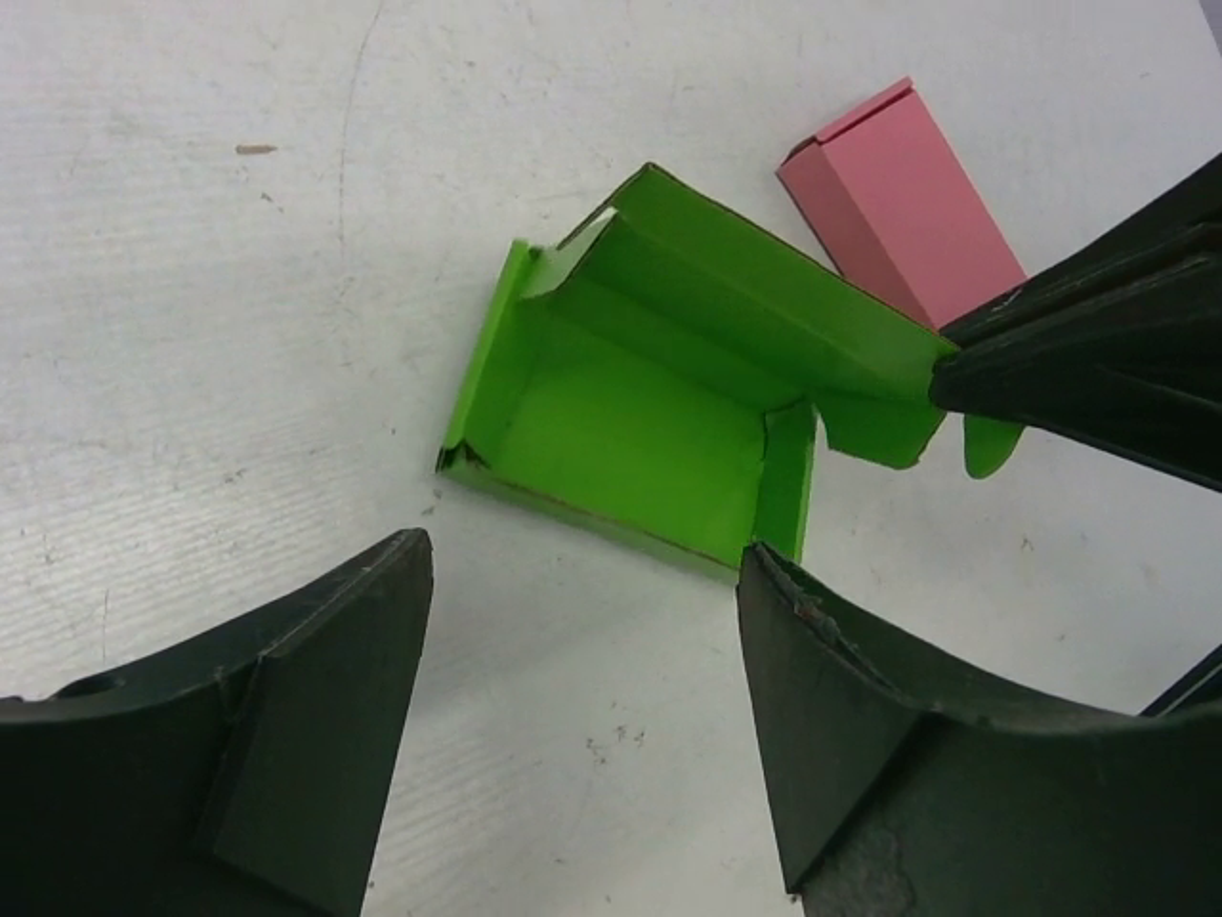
Prompt: What's the actual width across the green paper box located at (659,358), in inches?
Response: 5.7 inches.

Prompt: Hey, which is nearer the camera, the green paper box located at (659,358) or the pink box located at (881,186)?
Response: The green paper box.

